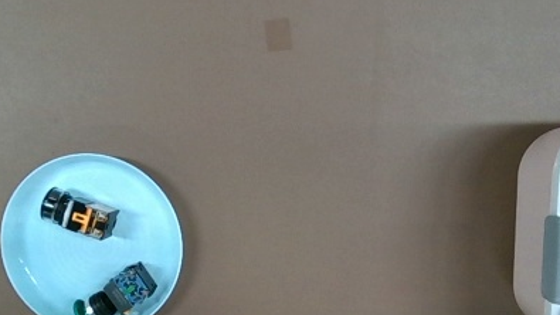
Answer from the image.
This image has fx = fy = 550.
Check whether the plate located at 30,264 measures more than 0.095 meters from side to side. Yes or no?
yes
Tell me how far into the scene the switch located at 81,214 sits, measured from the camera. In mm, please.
about 527 millimeters
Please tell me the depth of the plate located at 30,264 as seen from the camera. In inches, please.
about 22.4 inches
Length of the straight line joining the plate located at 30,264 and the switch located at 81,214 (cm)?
about 9.5 centimeters
